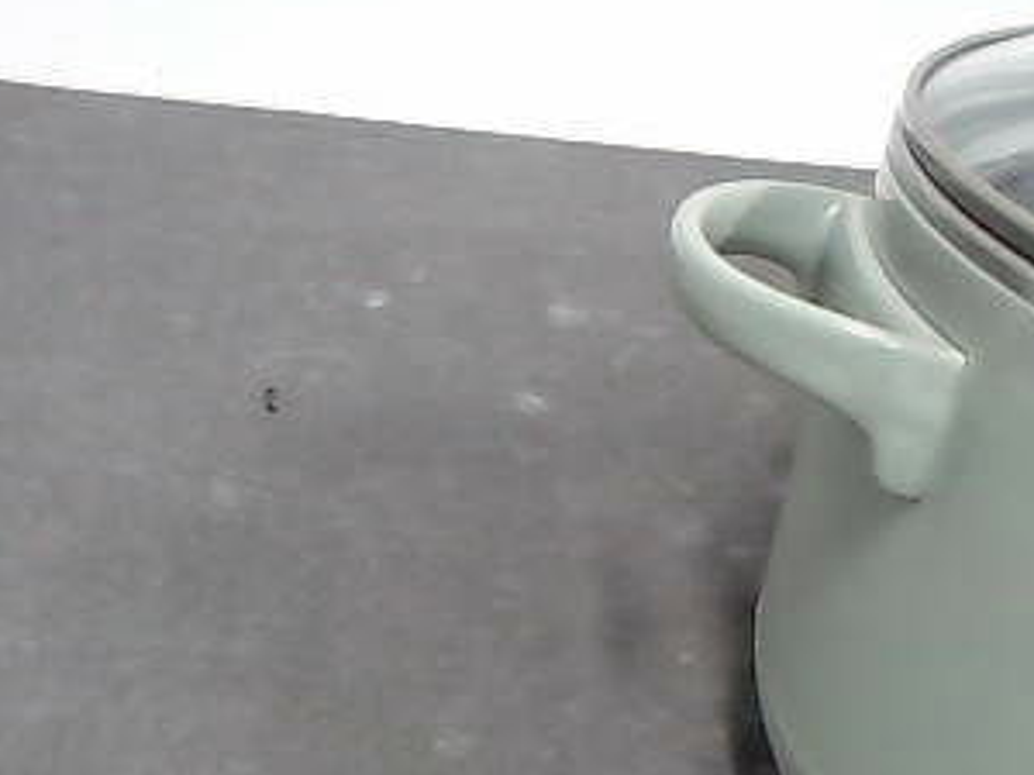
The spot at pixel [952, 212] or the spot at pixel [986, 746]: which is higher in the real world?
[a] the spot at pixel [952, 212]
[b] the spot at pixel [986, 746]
[a]

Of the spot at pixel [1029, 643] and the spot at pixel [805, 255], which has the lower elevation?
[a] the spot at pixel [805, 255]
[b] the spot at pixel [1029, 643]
[b]

